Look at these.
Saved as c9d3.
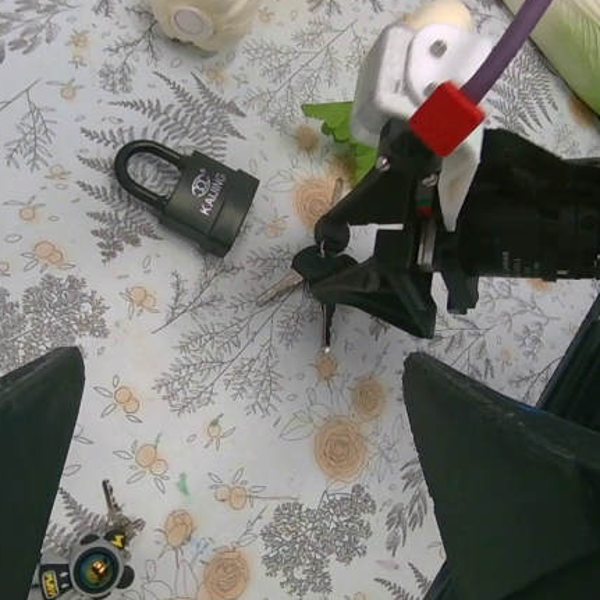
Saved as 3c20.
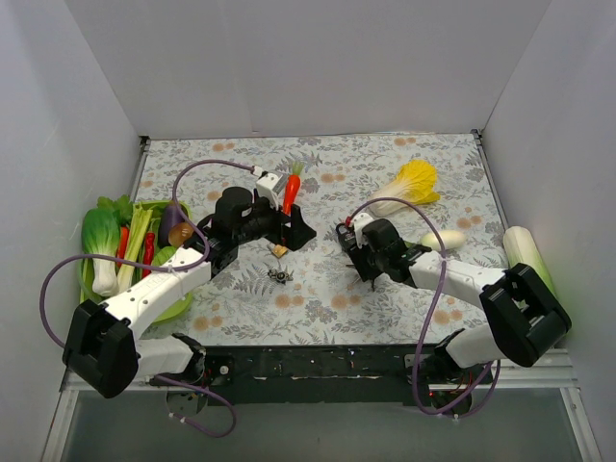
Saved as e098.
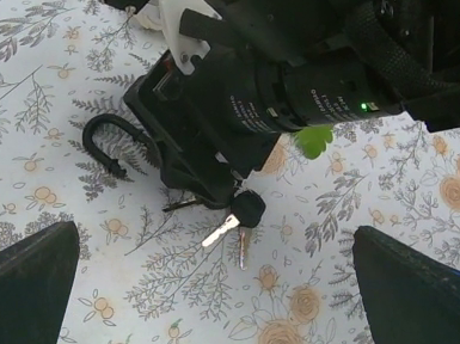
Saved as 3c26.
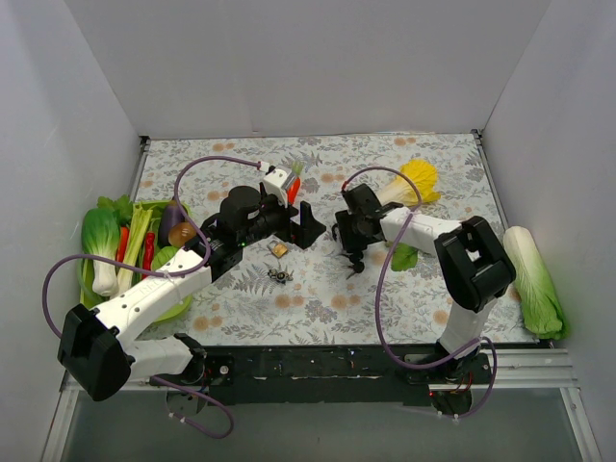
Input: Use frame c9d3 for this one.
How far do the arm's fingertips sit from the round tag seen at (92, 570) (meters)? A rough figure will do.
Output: The round tag seen at (92, 570) is 0.18 m away.
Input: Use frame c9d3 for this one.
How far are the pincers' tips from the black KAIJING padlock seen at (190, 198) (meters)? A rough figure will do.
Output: roughly 0.20 m
